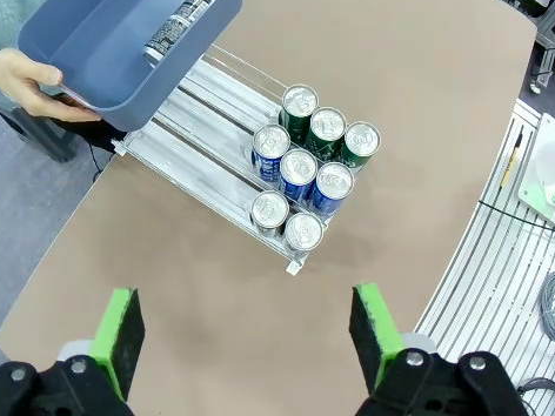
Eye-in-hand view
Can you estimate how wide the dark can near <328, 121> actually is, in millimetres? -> I'd put it at 46 millimetres.
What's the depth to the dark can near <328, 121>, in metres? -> Around 0.584 metres.
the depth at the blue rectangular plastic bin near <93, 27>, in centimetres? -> Around 56.4 centimetres.
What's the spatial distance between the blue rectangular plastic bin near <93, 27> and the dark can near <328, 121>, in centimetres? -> About 36.5 centimetres.
